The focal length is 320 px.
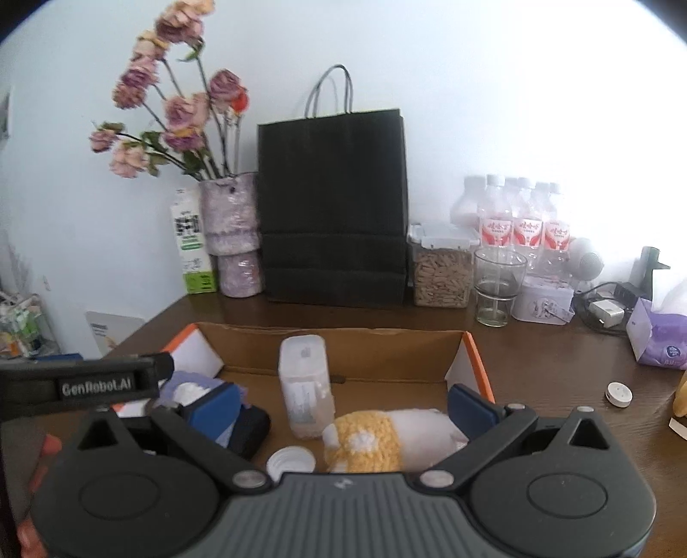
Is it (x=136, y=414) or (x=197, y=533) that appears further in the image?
(x=136, y=414)

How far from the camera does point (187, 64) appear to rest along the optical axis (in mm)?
506

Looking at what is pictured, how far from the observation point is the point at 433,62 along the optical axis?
431mm

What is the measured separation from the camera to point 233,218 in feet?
1.78

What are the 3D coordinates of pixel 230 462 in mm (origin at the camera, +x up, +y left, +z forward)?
(-33, 25, 61)

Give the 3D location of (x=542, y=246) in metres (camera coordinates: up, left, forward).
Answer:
(0.115, -0.359, 0.490)

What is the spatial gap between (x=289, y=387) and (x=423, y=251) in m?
0.33

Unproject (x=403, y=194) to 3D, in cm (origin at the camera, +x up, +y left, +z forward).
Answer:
(17.7, -9.1, 46.3)

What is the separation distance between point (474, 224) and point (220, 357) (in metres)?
0.47

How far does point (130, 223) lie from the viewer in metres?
0.76

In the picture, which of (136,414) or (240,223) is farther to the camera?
(240,223)

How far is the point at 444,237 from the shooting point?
483mm

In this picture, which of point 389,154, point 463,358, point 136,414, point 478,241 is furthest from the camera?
point 478,241

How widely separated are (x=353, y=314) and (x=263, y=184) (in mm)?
276

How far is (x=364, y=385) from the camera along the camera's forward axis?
364mm

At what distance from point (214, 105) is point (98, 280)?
876 millimetres

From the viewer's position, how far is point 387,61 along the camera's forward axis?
450 millimetres

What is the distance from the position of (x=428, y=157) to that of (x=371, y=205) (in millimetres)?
168

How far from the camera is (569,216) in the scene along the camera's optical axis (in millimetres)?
477

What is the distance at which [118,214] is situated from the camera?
29.71 inches

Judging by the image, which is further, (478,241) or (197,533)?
(478,241)

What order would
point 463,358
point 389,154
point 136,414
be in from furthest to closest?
point 389,154 → point 463,358 → point 136,414

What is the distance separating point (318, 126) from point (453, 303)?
1.218 feet
